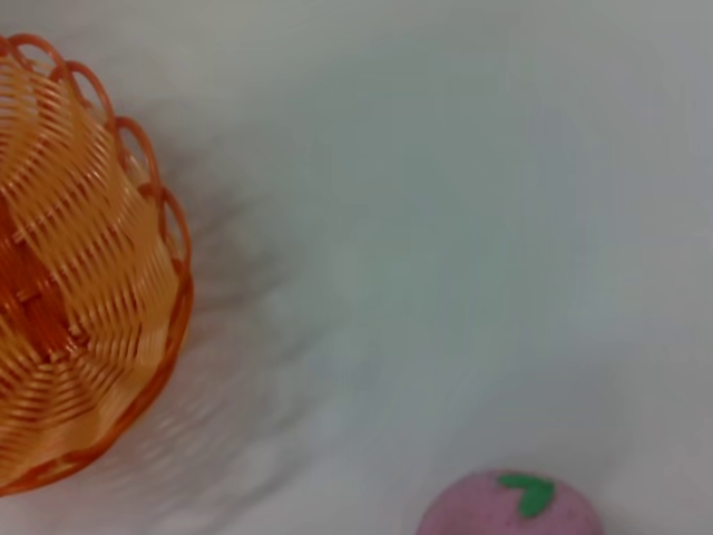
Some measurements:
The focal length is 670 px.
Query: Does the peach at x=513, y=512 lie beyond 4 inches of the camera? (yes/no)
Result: yes
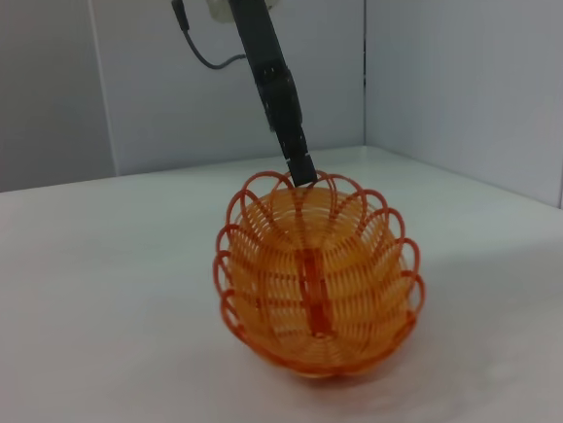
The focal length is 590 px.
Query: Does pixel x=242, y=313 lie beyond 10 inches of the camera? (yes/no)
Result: yes
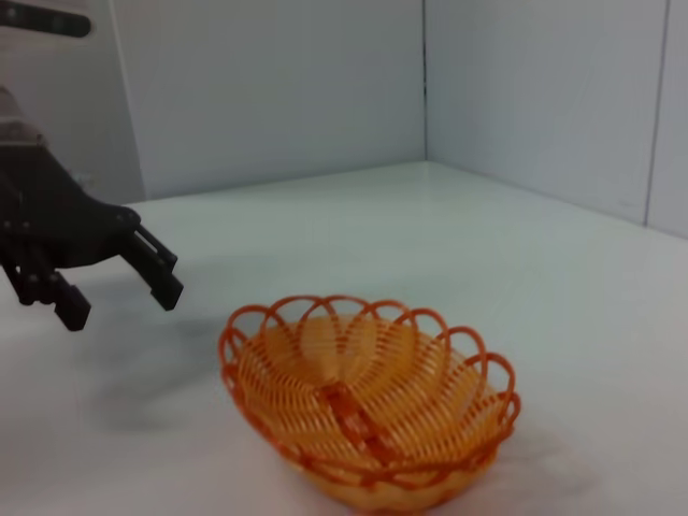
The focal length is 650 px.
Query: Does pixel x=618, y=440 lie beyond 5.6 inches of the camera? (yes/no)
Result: yes
